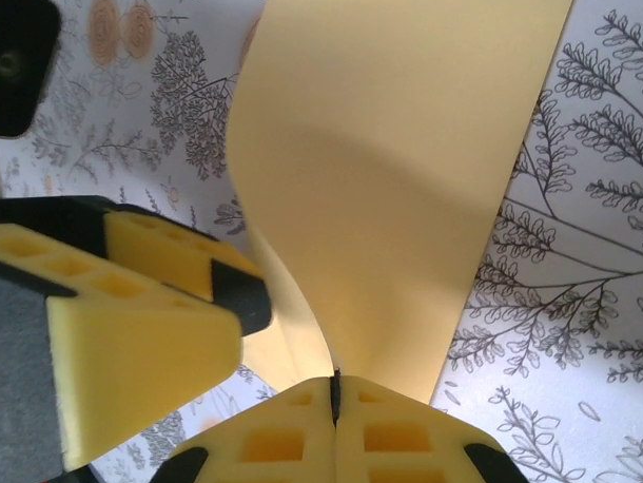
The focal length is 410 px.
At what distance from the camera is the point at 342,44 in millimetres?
141

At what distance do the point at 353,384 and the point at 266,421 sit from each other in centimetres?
2.1

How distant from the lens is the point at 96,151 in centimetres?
26.5

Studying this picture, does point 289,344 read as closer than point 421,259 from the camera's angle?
No

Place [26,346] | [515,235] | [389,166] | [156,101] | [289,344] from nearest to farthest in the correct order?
1. [26,346]
2. [515,235]
3. [389,166]
4. [289,344]
5. [156,101]

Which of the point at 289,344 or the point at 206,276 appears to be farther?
the point at 289,344

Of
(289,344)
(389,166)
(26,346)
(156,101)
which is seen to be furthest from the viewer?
(156,101)

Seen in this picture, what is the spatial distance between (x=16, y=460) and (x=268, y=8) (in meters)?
0.160

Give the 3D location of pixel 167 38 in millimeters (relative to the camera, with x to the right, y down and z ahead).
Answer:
(-77, -101, 204)

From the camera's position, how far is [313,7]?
146 mm

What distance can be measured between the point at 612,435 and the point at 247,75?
0.567 feet

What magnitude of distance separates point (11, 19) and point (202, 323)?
9.8 centimetres

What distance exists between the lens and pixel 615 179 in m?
0.097

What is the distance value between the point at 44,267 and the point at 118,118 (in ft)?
0.601

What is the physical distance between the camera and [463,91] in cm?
11.7

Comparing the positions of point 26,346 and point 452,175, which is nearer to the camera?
point 26,346

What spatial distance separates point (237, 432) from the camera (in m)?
0.067

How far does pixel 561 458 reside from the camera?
11.1 centimetres

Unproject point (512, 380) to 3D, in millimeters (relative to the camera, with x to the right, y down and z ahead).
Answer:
(55, 40, 117)

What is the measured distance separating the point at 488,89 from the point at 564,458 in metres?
0.104

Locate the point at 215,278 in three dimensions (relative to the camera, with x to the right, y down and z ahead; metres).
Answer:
(-0.034, 0.012, 0.132)

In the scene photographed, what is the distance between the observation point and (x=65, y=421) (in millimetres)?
79

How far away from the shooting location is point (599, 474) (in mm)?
106
